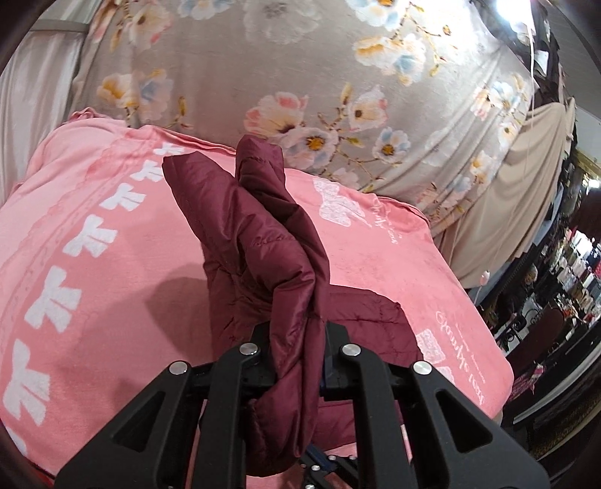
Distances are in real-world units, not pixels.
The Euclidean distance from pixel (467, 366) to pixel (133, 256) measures 0.726m.
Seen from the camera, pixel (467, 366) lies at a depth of 0.381m.
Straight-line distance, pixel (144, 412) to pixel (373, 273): 0.547m.
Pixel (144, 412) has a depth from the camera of 0.041m.
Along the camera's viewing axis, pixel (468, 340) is 0.463m out.
